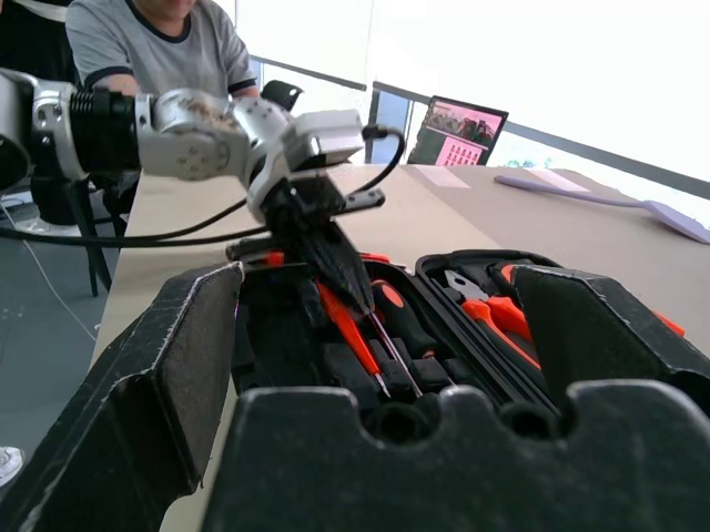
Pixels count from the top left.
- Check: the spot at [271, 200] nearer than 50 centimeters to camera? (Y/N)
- Y.
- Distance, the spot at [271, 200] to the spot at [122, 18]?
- 85.3 centimeters.
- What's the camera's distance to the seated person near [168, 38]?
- 92.8 centimeters.
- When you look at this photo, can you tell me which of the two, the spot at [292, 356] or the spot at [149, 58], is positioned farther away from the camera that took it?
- The spot at [149, 58].
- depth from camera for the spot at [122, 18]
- 89.1 centimeters.
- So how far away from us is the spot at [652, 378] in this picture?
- 6.0 centimeters.
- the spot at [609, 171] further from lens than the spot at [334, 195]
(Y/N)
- Y.
